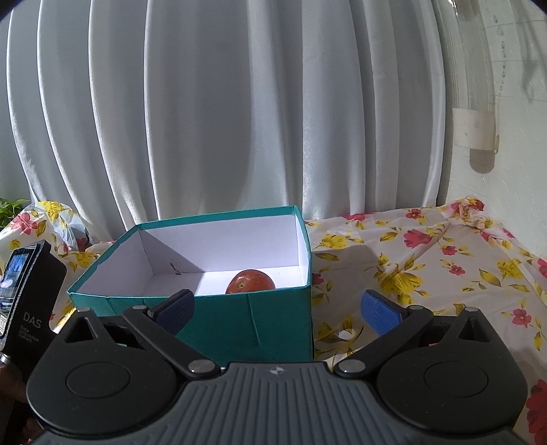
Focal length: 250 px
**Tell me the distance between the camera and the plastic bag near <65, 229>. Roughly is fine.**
50 centimeters

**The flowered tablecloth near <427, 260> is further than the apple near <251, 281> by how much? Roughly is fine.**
8 centimeters

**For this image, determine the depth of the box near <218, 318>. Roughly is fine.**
22 centimeters

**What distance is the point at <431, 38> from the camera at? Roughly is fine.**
40 centimeters

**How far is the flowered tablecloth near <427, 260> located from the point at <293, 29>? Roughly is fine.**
54 centimeters

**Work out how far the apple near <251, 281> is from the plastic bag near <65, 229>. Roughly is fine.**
56 centimeters

